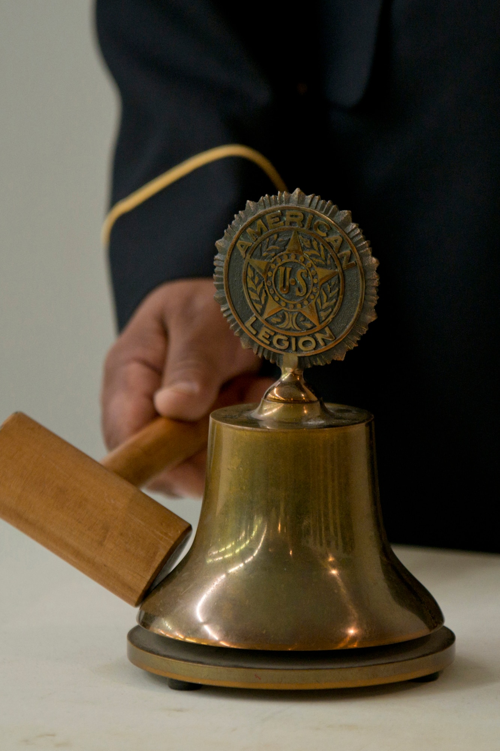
### Estimate depth: the round base at [291, 661].
722 millimeters or so.

### Check whether the distance from the camera to the brass bell at [294, 491] is below 400 millimeters. Write 1 for yes and 0 for no.
0

### How far are the five-pointed star at [317, 275] and the bell body at [291, 544] from each other?
Just about 138 millimeters.

### Find the distance between the bell body and the camera.
Approximately 745 millimeters.

### Give an estimate of the distance between the round base at [291, 661] and the brass bell at [294, 491].
About 87 millimeters apart.

### Report the depth value at the surface at [130, 499].
Around 795 millimeters.

### What distance separates the surface at [311, 226] from the surface at [130, 499]?
Around 183 millimeters, point to point.

### If I drew a straight line from the surface at [300, 418] to the surface at [125, 578], how long would it be?
The distance is about 128 millimeters.

